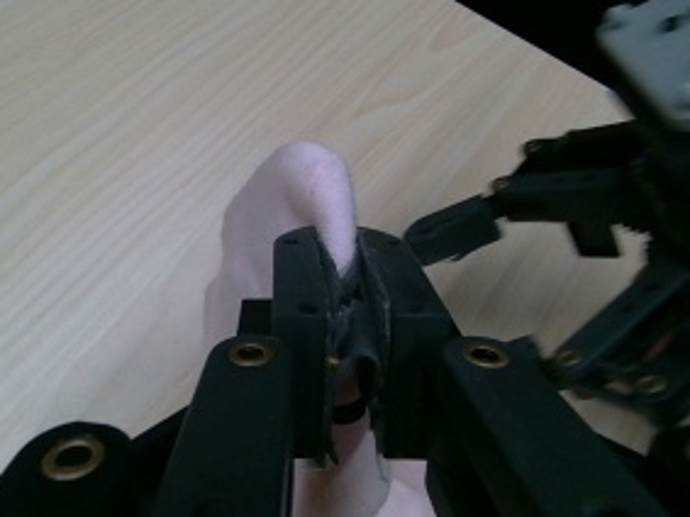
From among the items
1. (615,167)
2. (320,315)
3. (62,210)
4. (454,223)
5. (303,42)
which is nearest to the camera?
(320,315)

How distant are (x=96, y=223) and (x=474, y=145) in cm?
22.6

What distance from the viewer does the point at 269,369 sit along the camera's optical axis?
69mm

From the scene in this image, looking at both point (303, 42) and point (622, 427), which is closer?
point (622, 427)

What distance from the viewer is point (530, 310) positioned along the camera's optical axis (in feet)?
0.94

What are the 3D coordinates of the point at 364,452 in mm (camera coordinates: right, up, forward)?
(3, -33, 91)

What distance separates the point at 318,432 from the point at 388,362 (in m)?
0.01

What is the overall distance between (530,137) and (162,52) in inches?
9.44

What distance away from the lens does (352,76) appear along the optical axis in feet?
1.12

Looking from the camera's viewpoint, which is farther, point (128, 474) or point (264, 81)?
point (264, 81)

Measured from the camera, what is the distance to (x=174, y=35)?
1.086ft

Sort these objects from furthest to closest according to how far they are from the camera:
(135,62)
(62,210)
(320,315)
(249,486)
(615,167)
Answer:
(135,62)
(62,210)
(615,167)
(320,315)
(249,486)

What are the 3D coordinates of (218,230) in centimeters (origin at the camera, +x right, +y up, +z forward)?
(-6.7, 1.5, 27.2)

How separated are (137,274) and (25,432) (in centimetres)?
8.4

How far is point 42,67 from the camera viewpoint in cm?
29.9

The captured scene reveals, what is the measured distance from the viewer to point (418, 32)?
1.230 feet

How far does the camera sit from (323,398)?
0.266 ft

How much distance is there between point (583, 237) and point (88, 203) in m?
0.23

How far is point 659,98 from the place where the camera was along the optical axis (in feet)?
0.49

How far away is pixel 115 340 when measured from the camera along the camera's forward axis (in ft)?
0.77

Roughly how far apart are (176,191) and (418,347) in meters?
0.23

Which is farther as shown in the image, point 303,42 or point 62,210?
point 303,42

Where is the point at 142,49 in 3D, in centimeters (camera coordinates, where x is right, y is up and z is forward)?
(-12.8, 13.2, 32.0)
